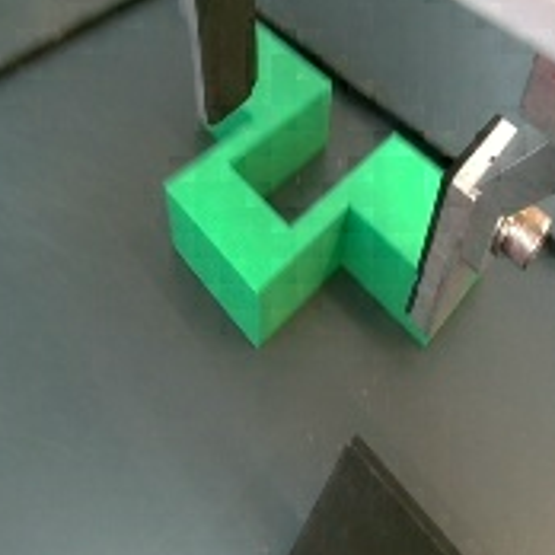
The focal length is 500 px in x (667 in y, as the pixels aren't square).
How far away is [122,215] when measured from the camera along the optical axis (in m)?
0.253

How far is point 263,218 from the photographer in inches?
8.40

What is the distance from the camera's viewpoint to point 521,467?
19.4 centimetres

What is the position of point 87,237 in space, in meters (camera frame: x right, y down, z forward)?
(-0.092, -0.015, 0.245)

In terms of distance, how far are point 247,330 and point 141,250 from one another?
6.4cm

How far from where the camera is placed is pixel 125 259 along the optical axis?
239 mm

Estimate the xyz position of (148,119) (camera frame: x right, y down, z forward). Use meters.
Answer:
(-0.074, -0.068, 0.291)

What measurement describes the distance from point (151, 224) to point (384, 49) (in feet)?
0.508

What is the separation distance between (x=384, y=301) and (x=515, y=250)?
117mm

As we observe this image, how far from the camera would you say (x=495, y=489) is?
18.9 cm

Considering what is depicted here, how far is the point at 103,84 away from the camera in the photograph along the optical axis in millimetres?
305

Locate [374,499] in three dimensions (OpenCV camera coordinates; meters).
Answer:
(0.030, 0.051, 0.152)

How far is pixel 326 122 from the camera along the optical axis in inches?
10.79

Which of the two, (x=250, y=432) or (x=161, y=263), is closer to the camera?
(x=250, y=432)

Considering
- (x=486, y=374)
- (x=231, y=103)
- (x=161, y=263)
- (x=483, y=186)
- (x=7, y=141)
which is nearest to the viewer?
(x=483, y=186)

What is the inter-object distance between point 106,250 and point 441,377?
0.161 m

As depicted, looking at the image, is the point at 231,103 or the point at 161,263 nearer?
the point at 231,103

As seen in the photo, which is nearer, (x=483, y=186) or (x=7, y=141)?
(x=483, y=186)

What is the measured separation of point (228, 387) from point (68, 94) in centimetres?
18.1

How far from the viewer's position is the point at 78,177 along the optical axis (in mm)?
266

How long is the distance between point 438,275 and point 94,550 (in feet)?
0.450

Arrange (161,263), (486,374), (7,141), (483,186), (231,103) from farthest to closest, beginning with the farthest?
(7,141) → (161,263) → (486,374) → (231,103) → (483,186)

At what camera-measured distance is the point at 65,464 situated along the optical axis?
0.190 metres
